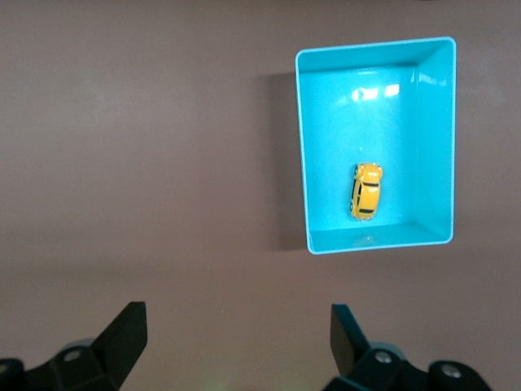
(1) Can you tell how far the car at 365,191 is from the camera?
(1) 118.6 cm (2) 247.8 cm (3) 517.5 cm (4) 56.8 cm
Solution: (4)
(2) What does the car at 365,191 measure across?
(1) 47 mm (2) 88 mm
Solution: (1)
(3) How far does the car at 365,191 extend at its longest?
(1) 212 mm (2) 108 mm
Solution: (2)
